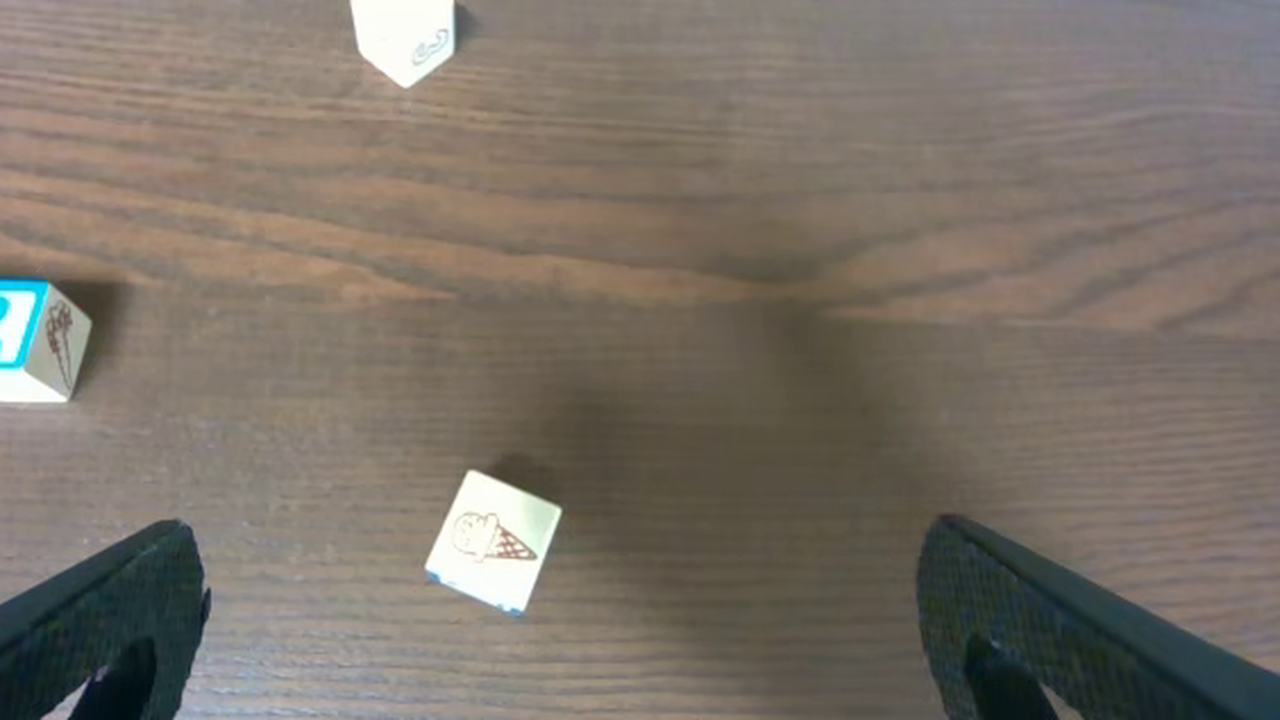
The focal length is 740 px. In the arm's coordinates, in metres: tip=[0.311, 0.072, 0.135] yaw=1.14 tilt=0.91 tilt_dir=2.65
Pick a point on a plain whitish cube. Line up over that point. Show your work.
Plain whitish cube: pixel (402, 7)
Spot straight below the gripper: (510, 643)
Error right in the picture ≈ -0.053 m
Error up in the picture ≈ 0.225 m
Picture right, in the arm's axes = (cos(yaw), sin(yaw)) = (cos(1.14), sin(1.14)) = (0.418, 0.909)
Picture up, in the arm's axes = (-sin(yaw), cos(yaw)) = (-0.909, 0.418)
Move = error right × picture right + error up × picture up = -0.053 × (0.418, 0.909) + 0.225 × (-0.909, 0.418) = (-0.227, 0.046) m
Target = tip + move = (0.311, 0.072) + (-0.227, 0.046) = (0.084, 0.118) m
Length of the move = √((-0.227)² + 0.046²) = 0.232 m
Lined up to begin with (within 0.02 m)? 0.232 ≥ 0.02, so no
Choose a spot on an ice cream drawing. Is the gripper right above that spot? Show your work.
Ice cream drawing: pixel (482, 539)
Spot straight below the gripper: (510, 643)
Error right in the picture ≈ -0.010 m
Error up in the picture ≈ 0.025 m
Picture right, in the arm's axes = (cos(yaw), sin(yaw)) = (cos(1.14), sin(1.14)) = (0.418, 0.909)
Picture up, in the arm's axes = (-sin(yaw), cos(yaw)) = (-0.909, 0.418)
Move = error right × picture right + error up × picture up = -0.010 × (0.418, 0.909) + 0.025 × (-0.909, 0.418) = (-0.027, 0.001) m
Target = tip + move = (0.311, 0.072) + (-0.027, 0.001) = (0.284, 0.073) m
Length of the move = √((-0.027)² + 0.001²) = 0.027 m
Lined up (within 0.02 m)? 0.027 ≥ 0.02, so no
